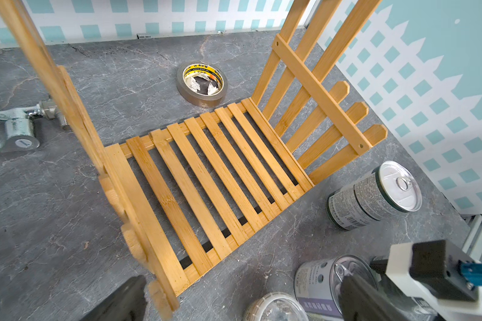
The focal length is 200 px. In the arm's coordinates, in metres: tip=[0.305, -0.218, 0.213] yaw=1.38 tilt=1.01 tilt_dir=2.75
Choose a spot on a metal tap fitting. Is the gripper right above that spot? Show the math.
Metal tap fitting: at (10, 131)
Going straight down, the gripper lands at: (195, 294)
Offset right in the picture ≈ -0.244 m
Offset up in the picture ≈ 0.164 m
Picture right, in the arm's axes = (cos(yaw), sin(yaw)) = (cos(1.38), sin(1.38)) = (0.190, 0.982)
Picture up, in the arm's axes = (-sin(yaw), cos(yaw)) = (-0.982, 0.190)
Move = offset right * picture right + offset up * picture up = -0.244 * (0.190, 0.982) + 0.164 * (-0.982, 0.190) = (-0.207, -0.208) m
Target = tip + move = (0.305, -0.218) + (-0.207, -0.208) = (0.098, -0.426) m
Distance to move = sqrt((-0.207)^2 + (-0.208)^2) = 0.293 m
Lined up (within 0.02 m)? 0.293 >= 0.02, so no
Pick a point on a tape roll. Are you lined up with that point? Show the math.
Tape roll: at (201, 83)
Going straight down, the gripper lands at: (195, 294)
Offset right in the picture ≈ -0.025 m (as if seen from straight overhead; perspective puts the point's pixel right of the landing spot)
Offset up in the picture ≈ 0.352 m
Picture right, in the arm's axes = (cos(yaw), sin(yaw)) = (cos(1.38), sin(1.38)) = (0.190, 0.982)
Picture up, in the arm's axes = (-sin(yaw), cos(yaw)) = (-0.982, 0.190)
Move = offset right * picture right + offset up * picture up = -0.025 * (0.190, 0.982) + 0.352 * (-0.982, 0.190) = (-0.350, 0.042) m
Target = tip + move = (0.305, -0.218) + (-0.350, 0.042) = (-0.045, -0.176) m
Distance to move = sqrt((-0.350)^2 + 0.042^2) = 0.353 m
Lined up (within 0.02 m)? 0.353 >= 0.02, so no
